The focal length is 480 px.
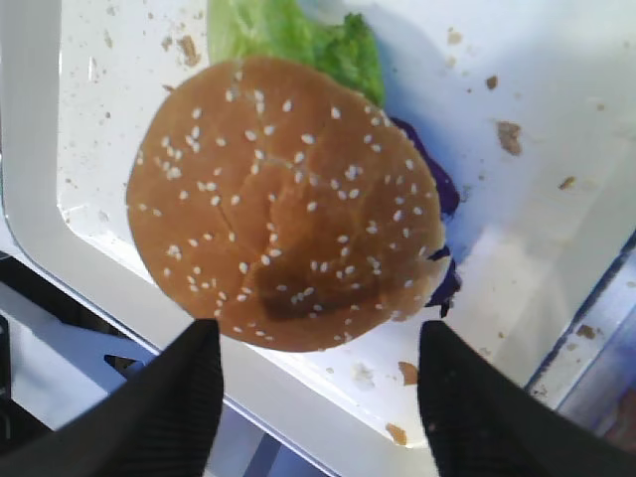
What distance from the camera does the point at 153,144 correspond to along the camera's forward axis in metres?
0.136

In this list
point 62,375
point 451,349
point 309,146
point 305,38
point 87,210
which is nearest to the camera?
point 451,349

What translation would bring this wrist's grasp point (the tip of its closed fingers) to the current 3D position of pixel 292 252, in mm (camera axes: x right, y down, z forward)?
(-7, -25, 13)

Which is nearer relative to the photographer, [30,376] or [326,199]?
[326,199]

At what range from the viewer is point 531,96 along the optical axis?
14.7 cm

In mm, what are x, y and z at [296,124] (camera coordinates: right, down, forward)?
(-6, -25, 122)

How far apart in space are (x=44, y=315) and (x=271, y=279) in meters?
0.352

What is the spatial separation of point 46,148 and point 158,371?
204mm

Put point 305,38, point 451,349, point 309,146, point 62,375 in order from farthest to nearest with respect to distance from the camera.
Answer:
1. point 62,375
2. point 305,38
3. point 309,146
4. point 451,349

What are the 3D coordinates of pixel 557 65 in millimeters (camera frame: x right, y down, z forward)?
(68, -46, 141)

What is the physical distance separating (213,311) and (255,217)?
36 mm

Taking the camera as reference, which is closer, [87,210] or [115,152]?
[115,152]

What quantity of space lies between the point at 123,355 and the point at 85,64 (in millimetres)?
308

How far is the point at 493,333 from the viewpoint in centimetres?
17.8

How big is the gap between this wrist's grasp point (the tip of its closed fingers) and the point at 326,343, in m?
0.035

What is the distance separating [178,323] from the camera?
0.799ft

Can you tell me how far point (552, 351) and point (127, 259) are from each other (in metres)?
0.205

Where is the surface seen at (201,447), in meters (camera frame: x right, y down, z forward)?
(-0.017, 0.031, 0.068)

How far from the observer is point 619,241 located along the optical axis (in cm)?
14.7

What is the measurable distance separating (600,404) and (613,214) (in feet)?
0.196

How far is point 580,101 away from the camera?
141 mm

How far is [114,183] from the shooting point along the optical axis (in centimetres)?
24.3

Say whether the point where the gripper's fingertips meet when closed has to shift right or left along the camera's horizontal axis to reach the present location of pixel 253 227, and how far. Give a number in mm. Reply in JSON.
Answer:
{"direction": "left", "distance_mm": 18}

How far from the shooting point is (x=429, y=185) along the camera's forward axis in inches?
5.47

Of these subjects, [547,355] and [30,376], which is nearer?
[547,355]

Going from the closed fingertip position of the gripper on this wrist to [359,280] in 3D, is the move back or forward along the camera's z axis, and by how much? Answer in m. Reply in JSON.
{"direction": "forward", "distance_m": 0.020}

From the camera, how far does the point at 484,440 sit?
6.9 cm
